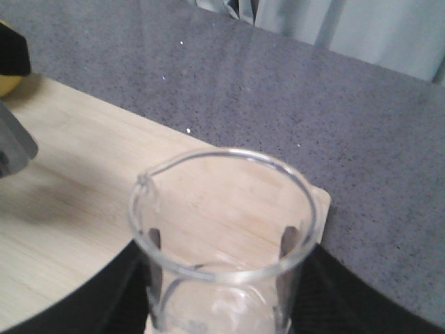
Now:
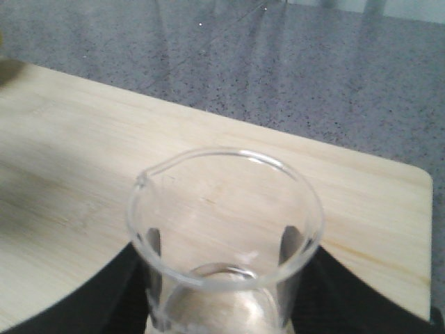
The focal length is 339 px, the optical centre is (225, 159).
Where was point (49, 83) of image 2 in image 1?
[66, 100]
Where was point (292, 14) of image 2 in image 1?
[257, 40]
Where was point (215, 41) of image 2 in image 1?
[194, 62]
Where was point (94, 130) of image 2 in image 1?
[110, 146]
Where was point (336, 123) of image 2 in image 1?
[279, 149]
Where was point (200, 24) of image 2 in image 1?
[181, 43]
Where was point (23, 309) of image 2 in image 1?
[87, 269]
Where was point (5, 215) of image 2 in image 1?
[60, 209]
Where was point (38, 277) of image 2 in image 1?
[93, 251]
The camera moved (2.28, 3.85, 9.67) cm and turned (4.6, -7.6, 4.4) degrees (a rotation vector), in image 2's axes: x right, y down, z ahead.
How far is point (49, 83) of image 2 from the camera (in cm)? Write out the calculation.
Match in image 1: (66, 100)
Lens distortion: small
Without the rotation = (66, 100) rotated by (-4.6, 7.6, -4.4) degrees = (116, 140)
Disparity in x = 116 - 49 = 67 px
Pixels from centre = 116 - 225 = -109 px
Depth = (focal length * move right - pixels from centre * move ahead) / disparity = (339 * 2.28 - (-109) * 9.67) / 67 = (772.92 - (-1054.03)) / 67 = 1826.95 / 67 = 27.3 cm
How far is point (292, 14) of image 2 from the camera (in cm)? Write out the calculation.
Match in image 1: (257, 40)
Lens distortion: small
Without the rotation = (257, 40) rotated by (-4.6, 7.6, -4.4) degrees = (294, 64)
Disparity in y = 64 - 14 = 50 px
Pixels from centre = 64 - 159 = -95 px
Depth = (focal length * move down - pixels from centre * move ahead) / disparity = (339 * 3.85 - (-95) * 9.67) / 50 = (1305.15 - (-918.65)) / 50 = 2223.8 / 50 = 44.5 cm
